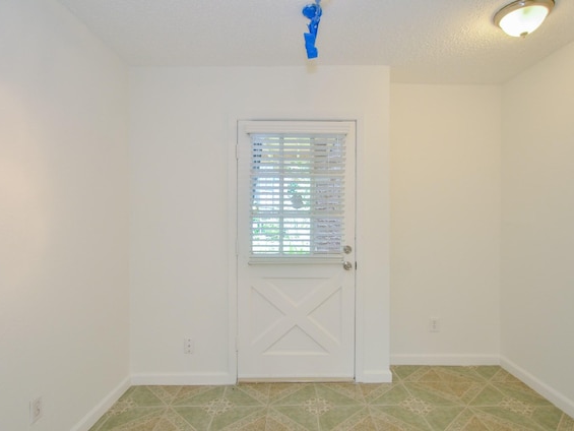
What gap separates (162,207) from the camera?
7.80 feet

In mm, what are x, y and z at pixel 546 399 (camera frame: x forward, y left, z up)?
(2072, -1884, -1339)

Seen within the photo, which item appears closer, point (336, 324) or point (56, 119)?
point (56, 119)

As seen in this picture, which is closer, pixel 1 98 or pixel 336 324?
pixel 1 98

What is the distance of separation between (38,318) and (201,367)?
1226 millimetres

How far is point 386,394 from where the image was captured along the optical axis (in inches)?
85.3

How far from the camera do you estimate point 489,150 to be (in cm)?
260

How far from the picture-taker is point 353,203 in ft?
7.66

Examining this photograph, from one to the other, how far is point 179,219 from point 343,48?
1.77m

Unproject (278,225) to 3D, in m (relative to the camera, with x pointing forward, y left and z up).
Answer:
(2.33, 0.06, -0.08)

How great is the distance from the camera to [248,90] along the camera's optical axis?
237cm

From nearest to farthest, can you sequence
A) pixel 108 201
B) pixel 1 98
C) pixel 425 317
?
1. pixel 1 98
2. pixel 108 201
3. pixel 425 317

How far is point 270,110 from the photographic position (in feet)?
7.70

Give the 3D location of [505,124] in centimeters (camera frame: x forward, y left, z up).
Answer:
(254, -194, 81)

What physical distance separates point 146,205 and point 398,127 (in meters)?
2.26

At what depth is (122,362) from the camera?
7.51ft

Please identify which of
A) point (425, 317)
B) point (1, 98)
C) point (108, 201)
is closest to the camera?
point (1, 98)

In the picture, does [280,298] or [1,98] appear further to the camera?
[280,298]

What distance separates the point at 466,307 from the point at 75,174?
10.5 ft

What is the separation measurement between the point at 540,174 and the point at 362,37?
1705mm

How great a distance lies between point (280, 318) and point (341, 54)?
6.81 ft

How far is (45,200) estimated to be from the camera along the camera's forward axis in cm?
161

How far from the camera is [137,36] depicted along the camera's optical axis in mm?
1979
